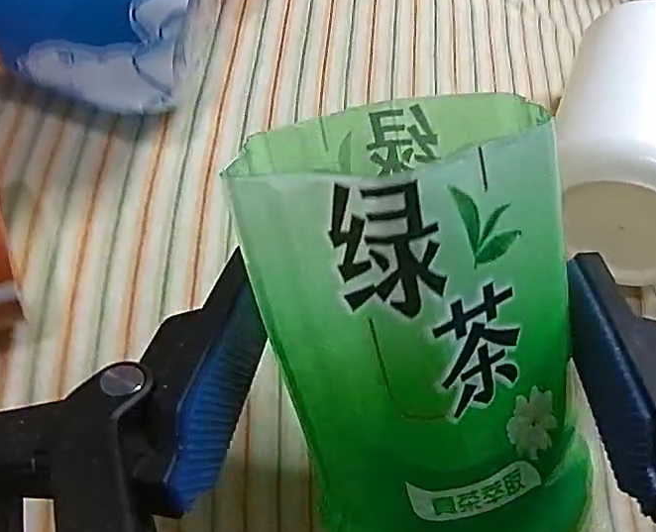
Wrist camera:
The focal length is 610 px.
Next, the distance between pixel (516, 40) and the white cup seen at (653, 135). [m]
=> 0.122
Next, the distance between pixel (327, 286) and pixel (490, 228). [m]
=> 0.025
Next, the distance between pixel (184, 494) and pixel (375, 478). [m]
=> 0.039
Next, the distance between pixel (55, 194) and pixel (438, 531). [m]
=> 0.153
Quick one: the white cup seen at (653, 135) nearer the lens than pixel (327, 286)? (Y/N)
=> N.
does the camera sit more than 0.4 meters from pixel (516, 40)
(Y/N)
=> N.
